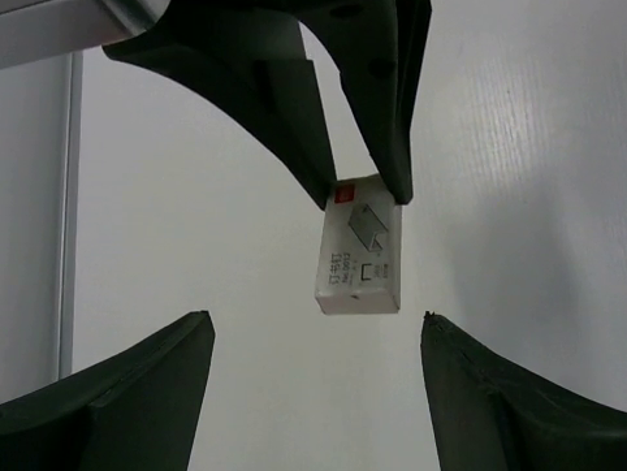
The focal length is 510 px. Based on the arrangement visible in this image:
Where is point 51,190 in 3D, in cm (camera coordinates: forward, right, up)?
(67.9, -34.1, 5.8)

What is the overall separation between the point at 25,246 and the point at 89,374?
0.62 meters

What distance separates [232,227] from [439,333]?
0.40 m

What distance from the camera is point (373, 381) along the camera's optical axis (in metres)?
0.41

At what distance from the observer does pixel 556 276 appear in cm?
35.7

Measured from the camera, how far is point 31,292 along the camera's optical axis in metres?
0.63

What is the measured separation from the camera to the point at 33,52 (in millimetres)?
85

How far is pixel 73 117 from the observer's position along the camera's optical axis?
2.236 ft

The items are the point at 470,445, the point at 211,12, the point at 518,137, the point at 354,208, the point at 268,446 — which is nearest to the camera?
the point at 470,445

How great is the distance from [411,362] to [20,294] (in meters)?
0.48

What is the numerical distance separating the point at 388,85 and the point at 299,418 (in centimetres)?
34.5

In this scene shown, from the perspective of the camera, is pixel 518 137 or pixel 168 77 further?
pixel 518 137

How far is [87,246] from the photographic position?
0.60m

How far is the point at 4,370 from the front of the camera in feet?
1.91

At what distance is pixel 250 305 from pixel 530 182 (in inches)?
10.44

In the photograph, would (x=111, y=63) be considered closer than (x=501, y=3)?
No

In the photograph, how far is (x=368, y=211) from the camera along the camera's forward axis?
19.9 centimetres

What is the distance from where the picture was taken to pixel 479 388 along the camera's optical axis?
8.9cm

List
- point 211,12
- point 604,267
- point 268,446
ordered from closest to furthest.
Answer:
1. point 211,12
2. point 604,267
3. point 268,446

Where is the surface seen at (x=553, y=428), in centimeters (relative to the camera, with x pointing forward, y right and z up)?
(6.4, 3.1, -2.5)

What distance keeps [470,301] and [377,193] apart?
0.21 m

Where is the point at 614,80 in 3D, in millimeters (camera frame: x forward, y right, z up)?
(366, 220, 113)
